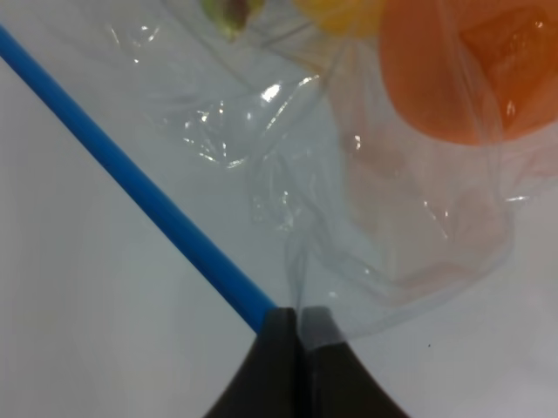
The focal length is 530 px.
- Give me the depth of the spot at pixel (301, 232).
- Depth: 10.7 in.
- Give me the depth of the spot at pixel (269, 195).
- Depth: 11.1 in.
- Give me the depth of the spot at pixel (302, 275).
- Depth: 10.6 in.
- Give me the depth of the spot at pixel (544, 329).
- Depth: 8.4 in.
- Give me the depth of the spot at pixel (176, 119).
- Depth: 12.6 in.
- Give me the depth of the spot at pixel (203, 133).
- Depth: 12.2 in.
